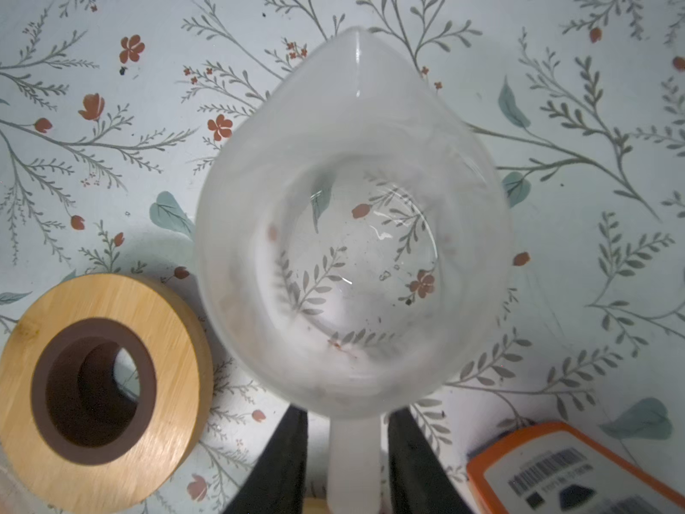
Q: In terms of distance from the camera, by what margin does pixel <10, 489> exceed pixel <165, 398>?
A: 3.4 centimeters
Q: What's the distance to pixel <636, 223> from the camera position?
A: 14.0 centimeters
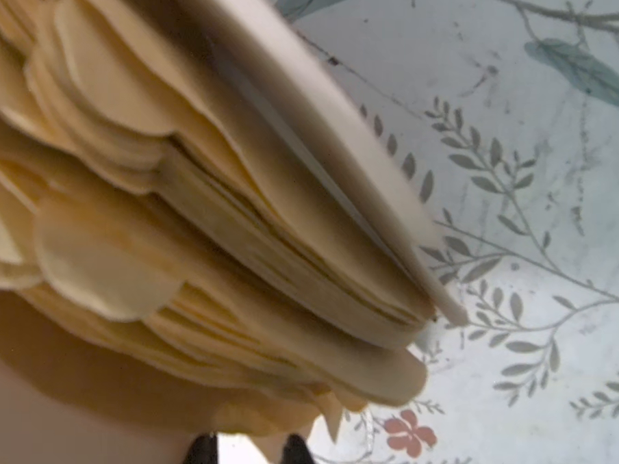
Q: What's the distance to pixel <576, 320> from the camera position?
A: 14.5 centimeters
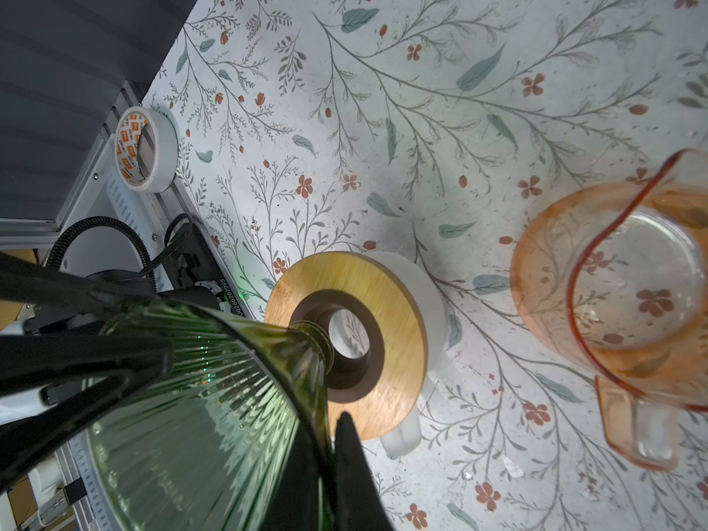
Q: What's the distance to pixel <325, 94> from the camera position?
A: 26.2 centimeters
